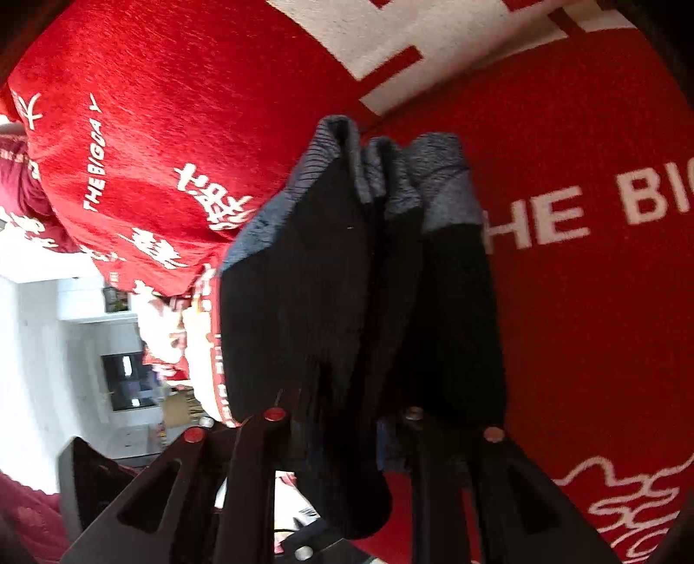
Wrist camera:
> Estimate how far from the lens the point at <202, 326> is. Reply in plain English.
651mm.
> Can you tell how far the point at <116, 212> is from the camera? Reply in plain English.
The depth is 356mm.
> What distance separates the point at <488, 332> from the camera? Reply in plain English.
The point at <488, 332> sits about 88mm away.
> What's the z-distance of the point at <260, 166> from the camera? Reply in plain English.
It's about 221mm away.
